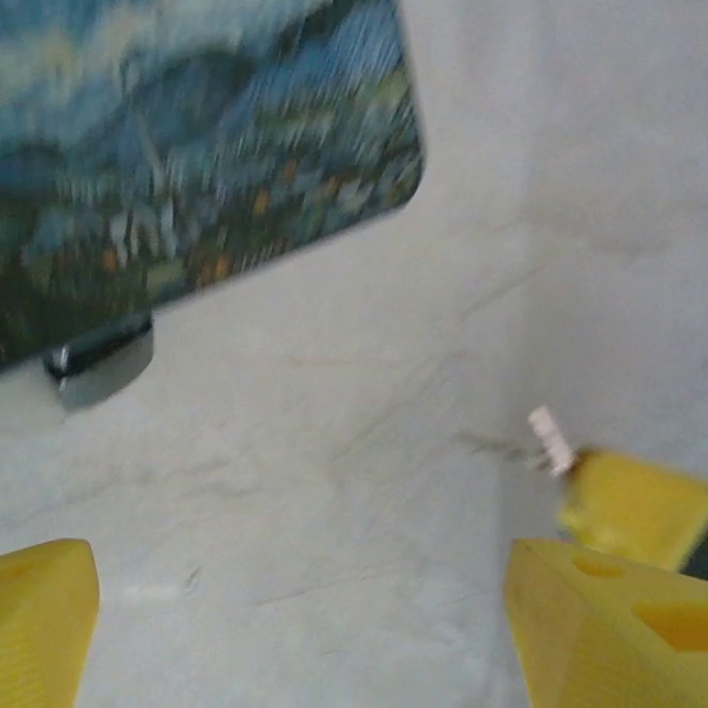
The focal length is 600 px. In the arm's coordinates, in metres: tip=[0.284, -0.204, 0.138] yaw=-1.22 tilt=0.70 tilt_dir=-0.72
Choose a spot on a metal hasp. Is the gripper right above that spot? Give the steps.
Metal hasp: pixel (101, 362)
Going straight down, the gripper lands at: (75, 414)
Gap right in the image ≈ -0.001 m
Gap up in the image ≈ 0.021 m
Image right, in the arm's axes = (cos(yaw), sin(yaw)) = (cos(-1.22), sin(-1.22)) = (0.344, -0.939)
Image up, in the arm's axes = (-sin(yaw), cos(yaw)) = (0.939, 0.344)
Move = gap right * image right + gap up * image up = -0.001 * (0.344, -0.939) + 0.021 * (0.939, 0.344) = (0.019, 0.008) m
Target = tip + move = (0.284, -0.204) + (0.019, 0.008) = (0.303, -0.196) m
Length of the move = sqrt(0.019^2 + 0.008^2) = 0.021 m
Lined up (within 0.02 m)? 0.021 >= 0.02, so no
